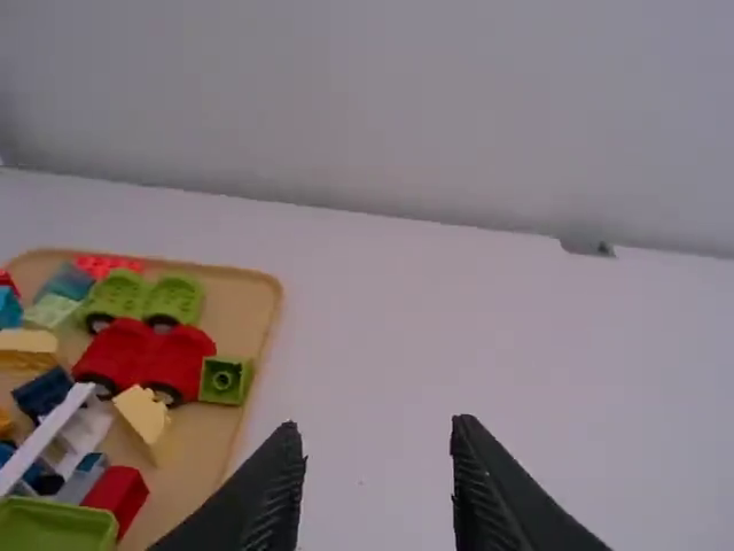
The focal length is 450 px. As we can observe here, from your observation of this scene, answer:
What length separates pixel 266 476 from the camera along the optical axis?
0.222 ft

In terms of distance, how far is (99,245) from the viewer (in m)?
0.475

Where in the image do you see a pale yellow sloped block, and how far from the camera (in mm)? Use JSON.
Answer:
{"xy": [142, 414], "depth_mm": 300}

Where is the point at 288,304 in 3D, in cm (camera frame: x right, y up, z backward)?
(-8.7, -2.4, -43.9)

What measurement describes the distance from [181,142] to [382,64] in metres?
0.268

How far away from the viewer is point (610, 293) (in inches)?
19.92

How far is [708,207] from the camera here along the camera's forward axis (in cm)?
56.9

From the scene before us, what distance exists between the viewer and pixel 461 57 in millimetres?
477

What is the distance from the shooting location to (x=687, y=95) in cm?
48.8

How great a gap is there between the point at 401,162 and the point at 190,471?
407mm

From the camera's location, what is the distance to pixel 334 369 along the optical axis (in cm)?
38.6

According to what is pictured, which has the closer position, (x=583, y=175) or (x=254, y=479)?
(x=254, y=479)

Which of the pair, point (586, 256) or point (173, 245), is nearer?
point (173, 245)

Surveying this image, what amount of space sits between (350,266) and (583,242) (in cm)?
33.8

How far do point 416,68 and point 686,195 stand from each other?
1.238 ft

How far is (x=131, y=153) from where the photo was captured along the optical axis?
0.570 metres

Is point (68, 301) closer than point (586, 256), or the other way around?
point (68, 301)

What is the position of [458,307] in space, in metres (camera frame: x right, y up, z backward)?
(0.084, -0.028, -0.462)
